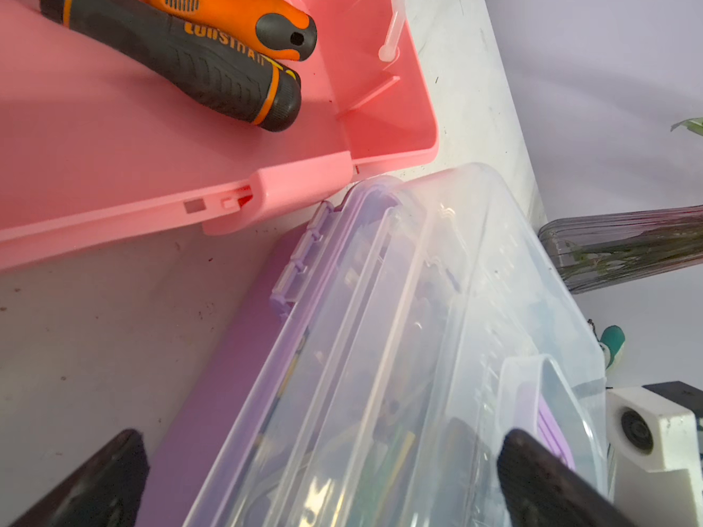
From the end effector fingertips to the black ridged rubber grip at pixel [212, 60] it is 163 mm.
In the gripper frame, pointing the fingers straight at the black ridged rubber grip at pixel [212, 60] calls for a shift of 56 mm left and 86 mm up.
